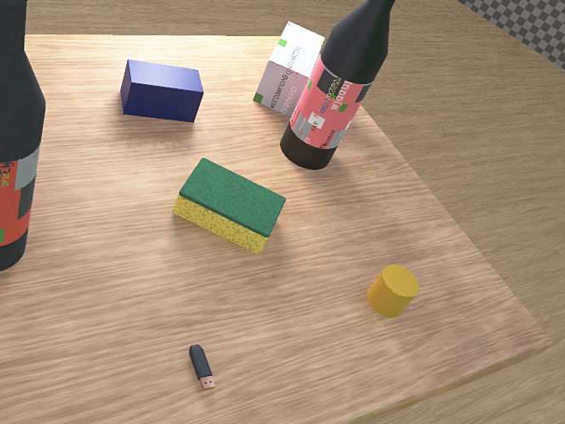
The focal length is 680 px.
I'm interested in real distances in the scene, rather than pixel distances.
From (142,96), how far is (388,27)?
1.049 ft

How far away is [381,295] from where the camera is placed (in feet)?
2.583

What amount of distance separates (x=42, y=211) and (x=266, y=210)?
25.3 centimetres

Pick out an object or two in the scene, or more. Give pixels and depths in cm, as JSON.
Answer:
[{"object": "sponge", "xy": [229, 205], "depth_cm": 78.2}, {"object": "plug", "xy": [202, 367], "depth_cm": 65.6}, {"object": "cylinder", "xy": [393, 291], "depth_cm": 77.4}, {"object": "box", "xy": [288, 69], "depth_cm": 96.4}]

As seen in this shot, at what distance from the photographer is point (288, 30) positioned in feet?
3.409

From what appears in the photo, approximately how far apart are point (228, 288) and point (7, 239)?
238mm

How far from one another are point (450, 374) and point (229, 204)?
1.043ft

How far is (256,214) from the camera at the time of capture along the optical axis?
788mm

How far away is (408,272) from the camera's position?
80.4cm

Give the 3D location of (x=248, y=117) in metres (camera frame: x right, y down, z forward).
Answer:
(-0.049, -0.137, 0.977)

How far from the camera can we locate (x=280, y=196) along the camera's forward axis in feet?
2.708

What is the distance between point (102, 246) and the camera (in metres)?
0.724

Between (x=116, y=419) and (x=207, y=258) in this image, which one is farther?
(x=207, y=258)

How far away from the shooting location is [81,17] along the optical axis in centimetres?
251.9

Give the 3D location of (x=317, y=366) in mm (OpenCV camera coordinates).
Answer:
(37, 163, 717)

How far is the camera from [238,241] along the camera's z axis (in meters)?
0.791
